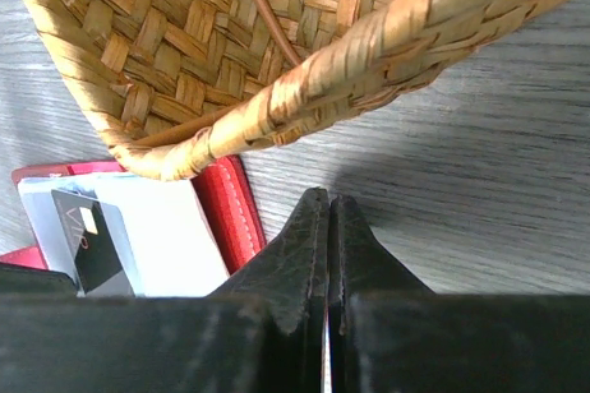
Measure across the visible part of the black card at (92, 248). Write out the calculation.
Actual span: about 4.0 cm
Endpoints: (74, 193), (104, 283)
Span in the image = sqrt((104 - 74)^2 + (283 - 193)^2) = 95 px
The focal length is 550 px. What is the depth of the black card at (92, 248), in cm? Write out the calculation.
Distance = focal length * actual span / span in the image = 550 * 4.0 / 95 = 23.2 cm
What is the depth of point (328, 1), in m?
0.131
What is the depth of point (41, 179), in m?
0.244
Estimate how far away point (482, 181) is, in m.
0.126
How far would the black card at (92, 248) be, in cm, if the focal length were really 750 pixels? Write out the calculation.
Distance = focal length * actual span / span in the image = 750 * 4.0 / 95 = 31.6 cm
